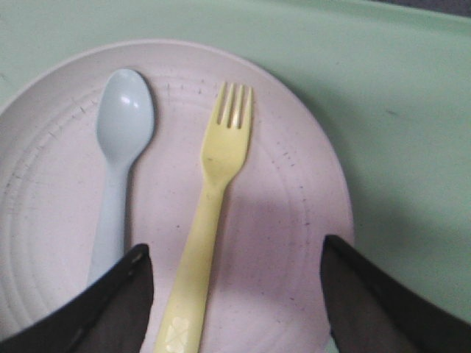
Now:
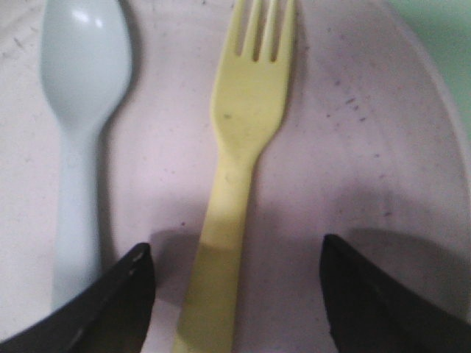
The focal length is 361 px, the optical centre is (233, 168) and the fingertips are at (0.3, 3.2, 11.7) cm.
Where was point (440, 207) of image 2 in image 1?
[334, 218]
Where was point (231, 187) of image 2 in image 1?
[210, 203]
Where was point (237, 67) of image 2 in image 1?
[217, 130]
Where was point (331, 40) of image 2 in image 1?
[273, 118]
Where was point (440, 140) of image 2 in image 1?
[332, 178]
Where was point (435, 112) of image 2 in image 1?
[328, 162]
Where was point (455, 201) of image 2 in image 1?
[341, 213]
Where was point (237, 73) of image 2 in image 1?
[217, 134]
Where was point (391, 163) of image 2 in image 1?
[309, 192]
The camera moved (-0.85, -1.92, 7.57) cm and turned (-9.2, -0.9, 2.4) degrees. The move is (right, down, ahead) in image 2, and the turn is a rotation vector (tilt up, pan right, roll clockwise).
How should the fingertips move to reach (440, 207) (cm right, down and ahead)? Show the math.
Match in image 1: (334, 218)
Lens distortion: small
Without the rotation = (334, 218) rotated by (9.2, 0.9, -2.4) degrees = (340, 155)
Parallax in x = 340 - 440 = -100 px
Pixels from centre = 340 - 233 = 107 px
Depth = (focal length * move right - pixels from centre * move ahead) / parallax = (361 * (-0.85) - 107 * 7.57) / (-100) = (-306.85 - 809.99) / (-100) = -1116.84 / (-100) = 11.2 cm
Right of the camera = (x - centre x) * depth / focal length = (440 - 233) * 11.2 / 361 = 6.4 cm
Down from the camera = (y - centre y) * depth / focal length = (207 - 168) * 11.2 / 361 = 1.2 cm
Offset = (right, down, depth) - fingertips = (6.4, 1.2, 11.2) - (0.3, 3.2, 11.7) = (6.1, -2.0, -0.5) cm
Would the fingertips close on that exact spot? no
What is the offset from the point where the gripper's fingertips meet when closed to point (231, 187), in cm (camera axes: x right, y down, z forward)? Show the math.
Match in image 1: (210, 203)
Lens distortion: small
Without the rotation = (210, 203) rotated by (9.2, 0.9, -2.4) degrees = (216, 146)
Parallax in y = 146 - 187 = -41 px
Pixels from centre = 146 - 168 = -22 px
Depth = (focal length * move down - pixels from centre * move ahead) / parallax = (361 * (-1.92) - (-22) * 7.57) / (-41) = (-693.12 - (-166.54)) / (-41) = -526.58 / (-41) = 12.8 cm
Right of the camera = (x - centre x) * depth / focal length = (231 - 233) * 12.8 / 361 = -0.1 cm
Down from the camera = (y - centre y) * depth / focal length = (187 - 168) * 12.8 / 361 = 0.7 cm
Offset = (right, down, depth) - fingertips = (-0.1, 0.7, 12.8) - (0.3, 3.2, 11.7) = (-0.4, -2.5, 1.1) cm
Would the fingertips close on that exact spot? no
